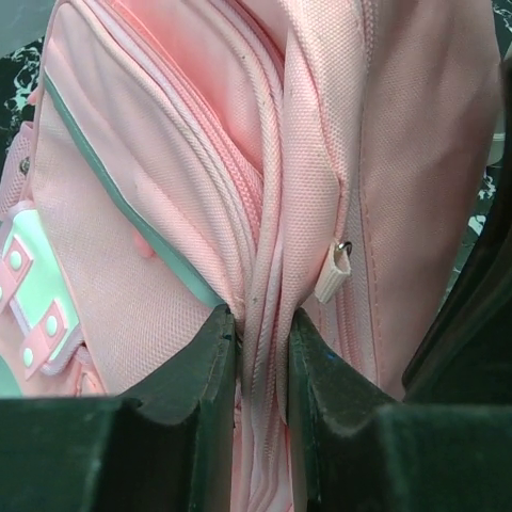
Still short of the bag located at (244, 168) after the jaws advance 4 centimetres straight ahead? Return a boolean.
false
How far should you strafe to line up with the bag? Report lengths in centimetres.
left by 0.5 centimetres
